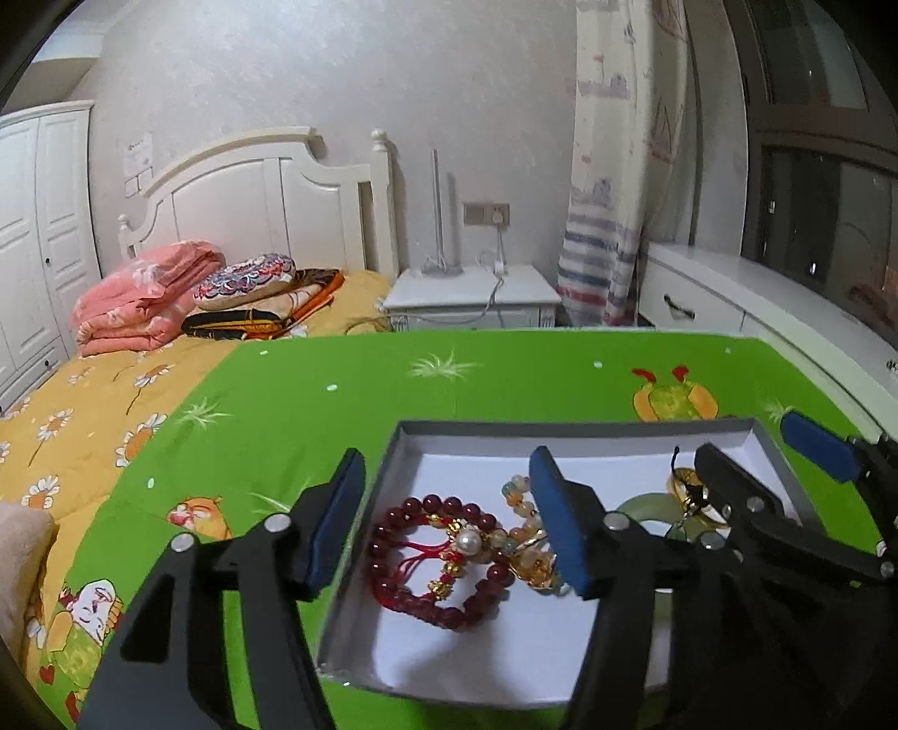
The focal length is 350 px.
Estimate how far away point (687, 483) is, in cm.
16.8
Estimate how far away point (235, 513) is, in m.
0.194
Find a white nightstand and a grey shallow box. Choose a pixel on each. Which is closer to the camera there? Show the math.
White nightstand: at (450, 302), depth ≈ 98.0 cm
Grey shallow box: at (522, 657), depth ≈ 11.9 cm
Depths: 11.9 < 98.0
Answer: grey shallow box
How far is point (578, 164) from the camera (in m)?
0.893
